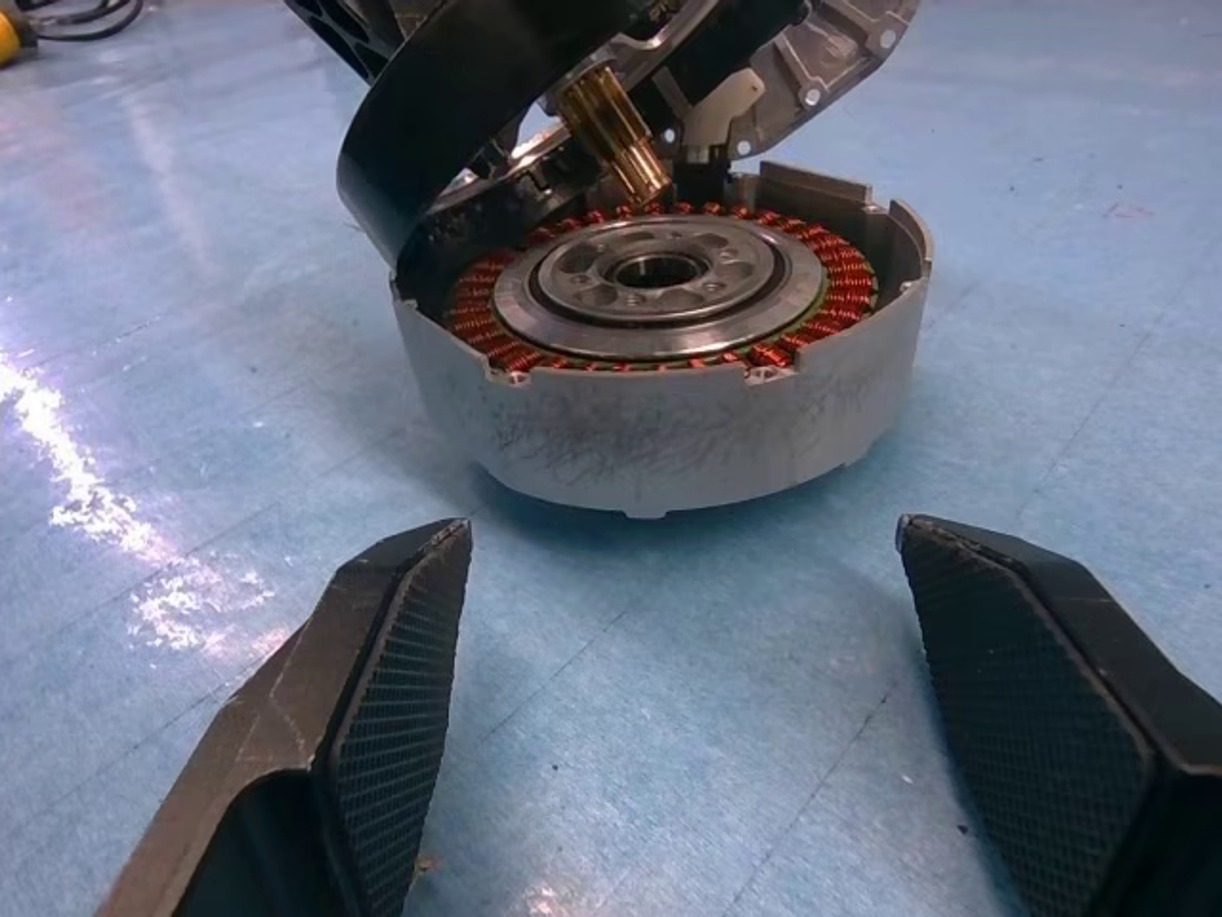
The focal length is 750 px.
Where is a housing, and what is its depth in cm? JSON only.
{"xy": [659, 381], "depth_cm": 9.9}
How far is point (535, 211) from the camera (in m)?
0.156
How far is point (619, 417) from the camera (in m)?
0.103
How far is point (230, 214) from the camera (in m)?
0.279
